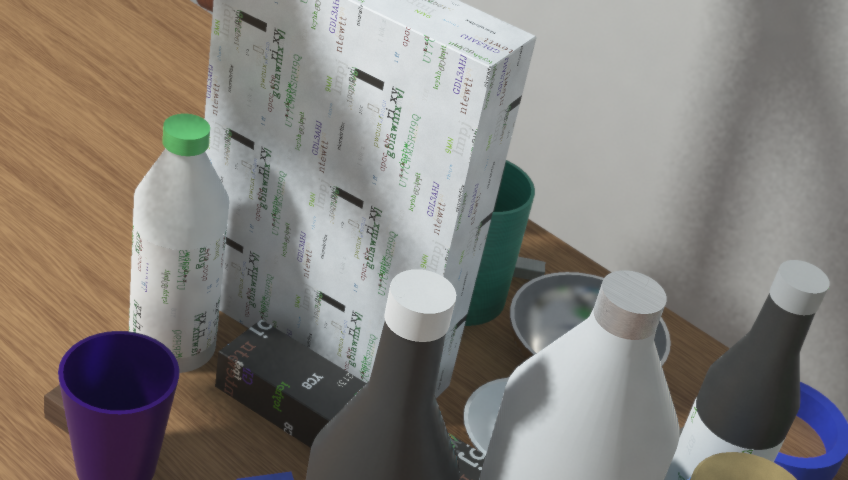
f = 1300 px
the cup @ column 117, row 386/the point at column 470, row 0 farther from lens - The point at column 470, row 0
the point at column 679, row 413/the box @ column 357, row 158 farther from lens - The point at column 679, row 413
the point at column 25, row 123/the bottle @ column 179, row 245 farther from lens - The point at column 25, row 123
